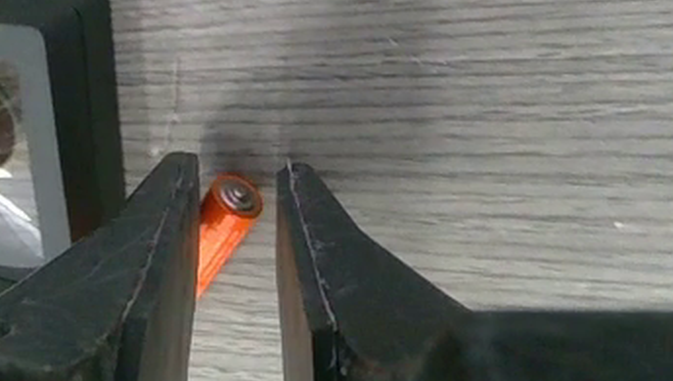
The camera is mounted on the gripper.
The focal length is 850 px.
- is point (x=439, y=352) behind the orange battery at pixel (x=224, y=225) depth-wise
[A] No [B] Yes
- A
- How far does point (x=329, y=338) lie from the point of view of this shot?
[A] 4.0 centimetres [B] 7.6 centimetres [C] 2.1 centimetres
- B
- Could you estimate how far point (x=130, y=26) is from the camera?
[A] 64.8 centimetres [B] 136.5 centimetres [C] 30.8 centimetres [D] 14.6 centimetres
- D
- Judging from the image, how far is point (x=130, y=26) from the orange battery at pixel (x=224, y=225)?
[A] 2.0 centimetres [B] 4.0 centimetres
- B
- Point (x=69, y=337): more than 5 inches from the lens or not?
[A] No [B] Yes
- A
